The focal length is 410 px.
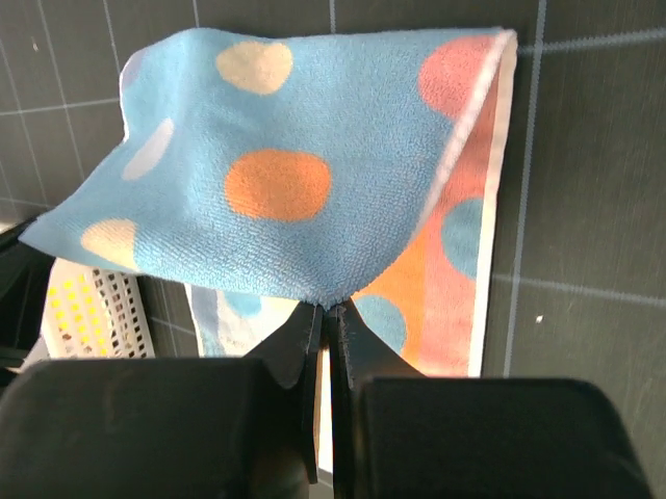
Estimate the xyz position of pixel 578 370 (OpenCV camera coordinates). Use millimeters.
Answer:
(124, 62, 205)

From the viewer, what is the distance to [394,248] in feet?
0.466

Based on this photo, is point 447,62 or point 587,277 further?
point 587,277

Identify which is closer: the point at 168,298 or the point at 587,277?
the point at 587,277

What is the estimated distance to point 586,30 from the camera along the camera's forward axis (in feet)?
0.534

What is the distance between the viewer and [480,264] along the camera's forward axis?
0.215 m

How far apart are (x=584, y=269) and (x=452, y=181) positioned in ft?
0.246

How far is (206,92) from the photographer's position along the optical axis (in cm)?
22.2

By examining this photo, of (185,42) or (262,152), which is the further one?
(185,42)

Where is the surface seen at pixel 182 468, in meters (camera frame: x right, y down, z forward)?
(-0.011, 0.016, 0.029)

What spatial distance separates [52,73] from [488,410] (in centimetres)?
49.5

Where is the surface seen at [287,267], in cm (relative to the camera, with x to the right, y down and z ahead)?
(-1.6, 0.6, 13.9)

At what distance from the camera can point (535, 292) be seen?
0.673 ft

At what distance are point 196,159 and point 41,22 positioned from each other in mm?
322

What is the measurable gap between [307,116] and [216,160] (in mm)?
48

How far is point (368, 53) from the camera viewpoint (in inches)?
7.55

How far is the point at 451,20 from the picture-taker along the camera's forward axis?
0.189m

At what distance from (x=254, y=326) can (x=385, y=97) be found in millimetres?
217

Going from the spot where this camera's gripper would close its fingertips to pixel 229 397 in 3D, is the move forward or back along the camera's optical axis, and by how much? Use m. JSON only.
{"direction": "back", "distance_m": 0.117}

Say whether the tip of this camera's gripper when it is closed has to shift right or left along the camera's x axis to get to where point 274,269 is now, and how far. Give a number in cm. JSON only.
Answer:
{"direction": "left", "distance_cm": 1.8}

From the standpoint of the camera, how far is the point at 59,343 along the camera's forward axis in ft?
1.068

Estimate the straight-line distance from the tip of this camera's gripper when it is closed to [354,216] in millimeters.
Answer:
32

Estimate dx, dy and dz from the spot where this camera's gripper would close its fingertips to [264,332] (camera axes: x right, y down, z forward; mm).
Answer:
(-53, 49, 178)

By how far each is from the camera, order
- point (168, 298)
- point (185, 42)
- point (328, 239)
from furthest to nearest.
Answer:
point (168, 298) > point (185, 42) > point (328, 239)

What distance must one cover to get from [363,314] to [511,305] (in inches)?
3.63

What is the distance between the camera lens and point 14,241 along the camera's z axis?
0.220 meters

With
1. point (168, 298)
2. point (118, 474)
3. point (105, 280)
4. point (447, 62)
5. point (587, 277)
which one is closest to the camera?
point (118, 474)
